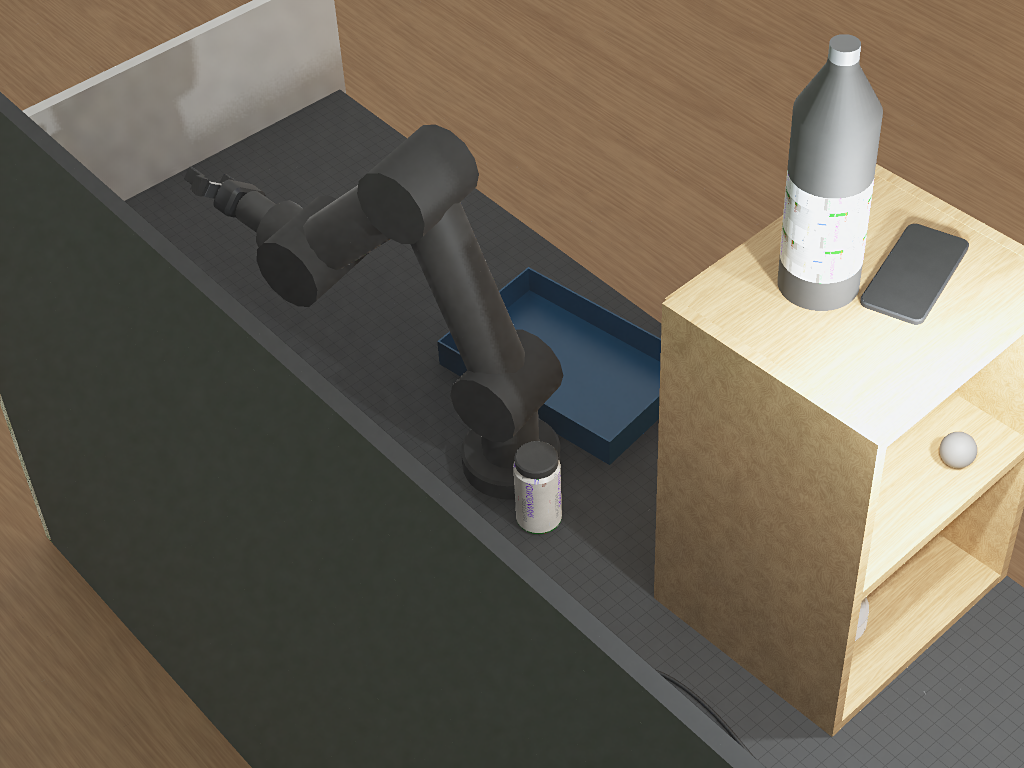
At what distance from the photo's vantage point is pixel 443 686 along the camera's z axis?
6.438ft

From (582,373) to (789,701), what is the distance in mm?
615

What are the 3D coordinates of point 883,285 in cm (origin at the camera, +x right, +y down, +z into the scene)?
(39.8, -10.5, 192.7)

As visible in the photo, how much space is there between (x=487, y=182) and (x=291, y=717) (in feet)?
5.40

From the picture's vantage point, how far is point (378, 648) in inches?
81.59

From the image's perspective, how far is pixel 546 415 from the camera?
249.7 cm

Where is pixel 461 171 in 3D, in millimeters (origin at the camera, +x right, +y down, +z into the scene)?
(-61, -258, 2186)

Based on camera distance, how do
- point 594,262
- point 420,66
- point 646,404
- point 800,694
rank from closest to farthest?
point 800,694 → point 646,404 → point 594,262 → point 420,66

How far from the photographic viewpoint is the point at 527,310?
2.68m

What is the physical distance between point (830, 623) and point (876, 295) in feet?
1.24

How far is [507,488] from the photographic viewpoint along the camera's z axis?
7.890ft

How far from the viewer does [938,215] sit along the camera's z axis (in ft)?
6.61

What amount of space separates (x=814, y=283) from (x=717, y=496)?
0.30 m

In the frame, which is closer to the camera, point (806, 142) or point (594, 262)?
point (806, 142)

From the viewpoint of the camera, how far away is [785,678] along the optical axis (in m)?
2.16

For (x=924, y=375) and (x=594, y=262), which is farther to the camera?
(x=594, y=262)

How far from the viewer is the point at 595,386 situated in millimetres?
2564
